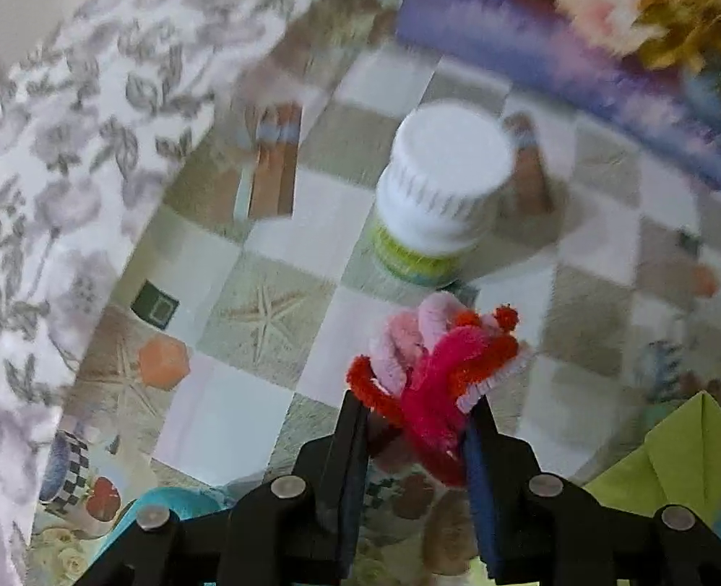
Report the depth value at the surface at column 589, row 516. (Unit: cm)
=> 6.4 centimetres
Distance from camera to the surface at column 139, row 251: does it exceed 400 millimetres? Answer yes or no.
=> No
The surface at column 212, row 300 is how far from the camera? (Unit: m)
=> 0.243 metres
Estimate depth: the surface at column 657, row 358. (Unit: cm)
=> 24.2 centimetres
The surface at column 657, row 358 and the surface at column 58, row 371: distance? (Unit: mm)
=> 381 millimetres
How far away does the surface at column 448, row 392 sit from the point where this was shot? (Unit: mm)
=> 106 millimetres
